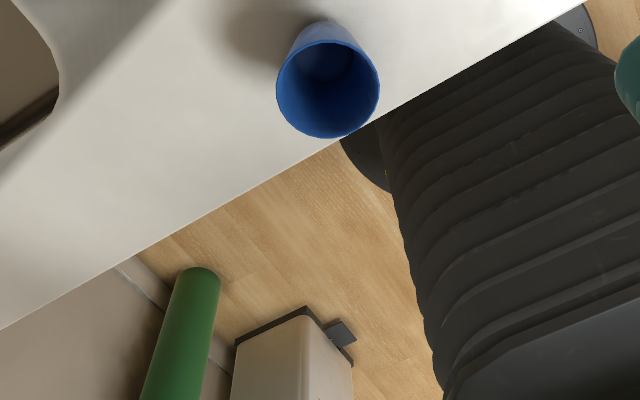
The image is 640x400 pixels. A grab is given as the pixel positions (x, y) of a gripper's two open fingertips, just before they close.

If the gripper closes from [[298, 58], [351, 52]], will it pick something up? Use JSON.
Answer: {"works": false, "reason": "too_narrow"}

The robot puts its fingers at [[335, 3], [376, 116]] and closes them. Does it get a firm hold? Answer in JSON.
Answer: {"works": true}

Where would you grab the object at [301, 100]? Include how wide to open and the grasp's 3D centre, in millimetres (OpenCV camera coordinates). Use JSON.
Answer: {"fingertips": [[265, 60], [384, 50]], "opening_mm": 88, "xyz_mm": [3, -107, 414]}

